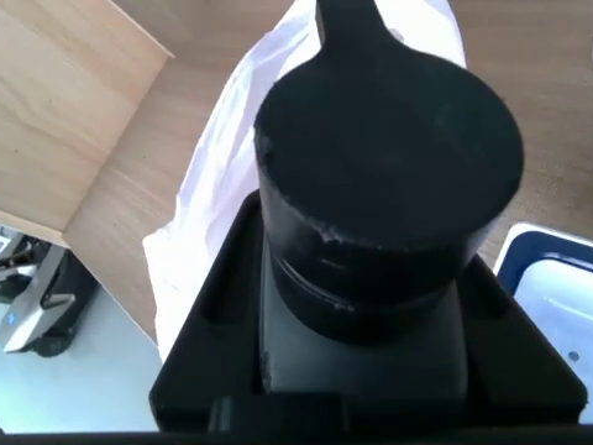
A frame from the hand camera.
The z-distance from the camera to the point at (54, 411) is 151 centimetres.
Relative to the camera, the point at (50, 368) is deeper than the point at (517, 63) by 130 centimetres.
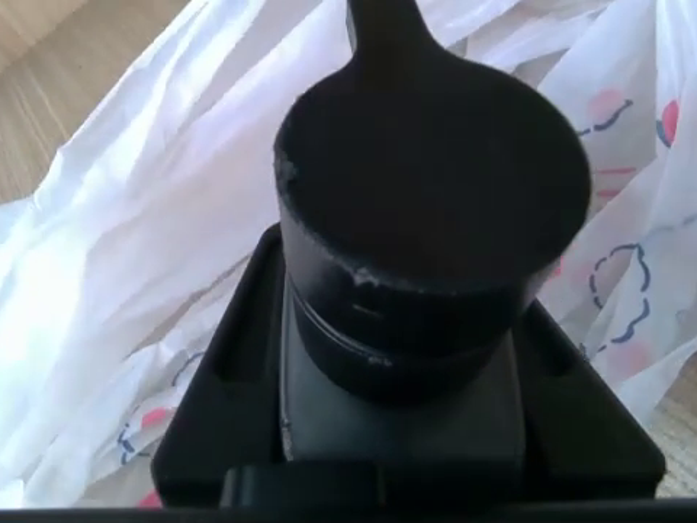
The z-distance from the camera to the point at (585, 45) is 19 centimetres.
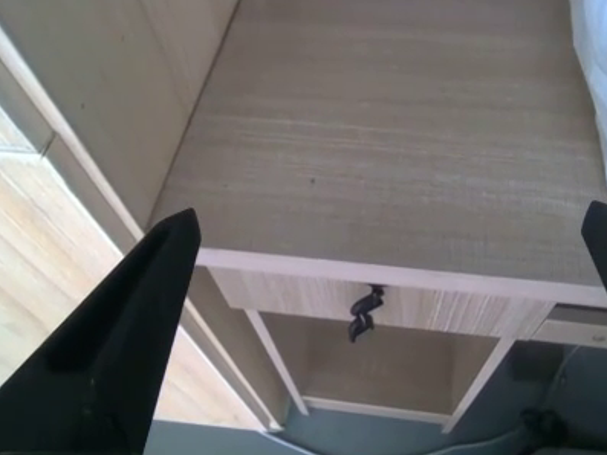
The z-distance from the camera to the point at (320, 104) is 43 centimetres.
